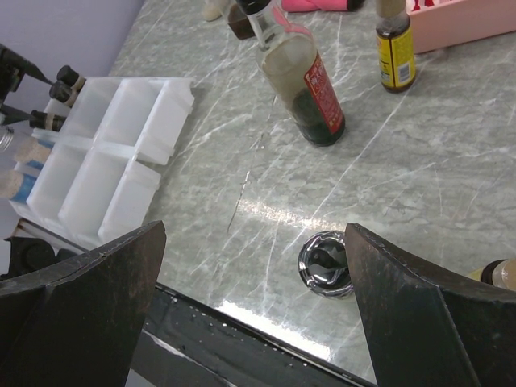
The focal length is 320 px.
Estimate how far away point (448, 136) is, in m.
0.392
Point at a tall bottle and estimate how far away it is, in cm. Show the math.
Location: (287, 56)
Edge pixels: (267, 79), (319, 58)
Apparent size = √((319 - 267)² + (79 - 58)²) = 56 px
Real size ≈ 5.8 cm
Depth = focal length × real size / apparent size = 320 × 5.8 / 56 = 33.1 cm
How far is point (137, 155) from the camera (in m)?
0.520
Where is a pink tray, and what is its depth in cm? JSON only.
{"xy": [455, 22], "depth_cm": 38.4}
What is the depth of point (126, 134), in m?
0.614
